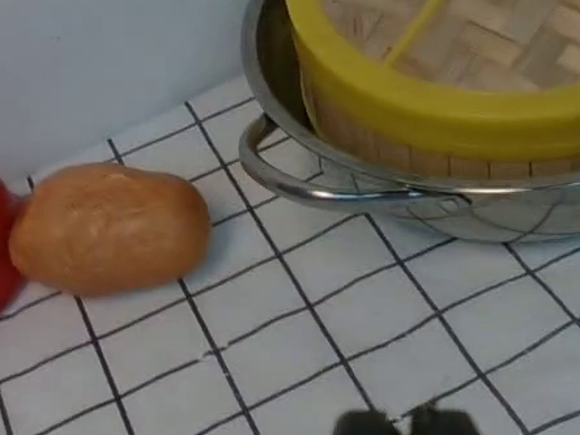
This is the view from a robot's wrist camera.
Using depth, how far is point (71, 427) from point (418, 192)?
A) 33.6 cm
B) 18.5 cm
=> B
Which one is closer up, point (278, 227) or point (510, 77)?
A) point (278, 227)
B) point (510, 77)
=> B
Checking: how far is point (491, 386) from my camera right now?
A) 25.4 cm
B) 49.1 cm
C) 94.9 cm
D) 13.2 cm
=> B
